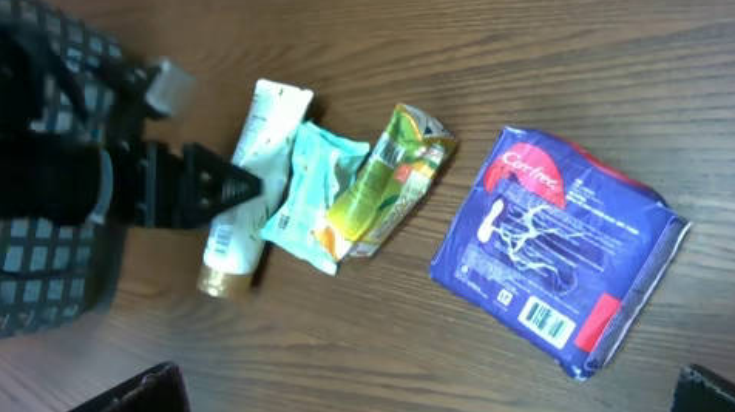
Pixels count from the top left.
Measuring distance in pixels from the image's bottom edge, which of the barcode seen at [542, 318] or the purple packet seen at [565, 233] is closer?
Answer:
the barcode
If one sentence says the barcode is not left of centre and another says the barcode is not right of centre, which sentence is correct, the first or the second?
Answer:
the first
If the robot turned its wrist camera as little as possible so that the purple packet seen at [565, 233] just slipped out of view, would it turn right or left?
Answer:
left
